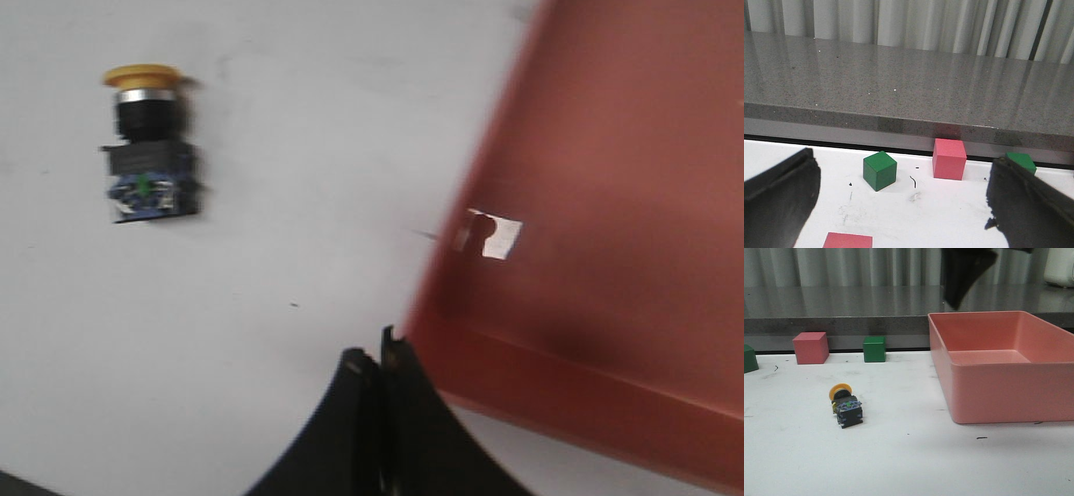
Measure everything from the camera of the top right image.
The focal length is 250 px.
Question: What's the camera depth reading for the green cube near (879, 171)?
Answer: about 464 mm

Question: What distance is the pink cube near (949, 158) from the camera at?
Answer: about 502 mm

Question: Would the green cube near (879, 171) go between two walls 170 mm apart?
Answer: yes

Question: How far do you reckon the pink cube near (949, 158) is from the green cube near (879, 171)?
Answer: about 140 mm

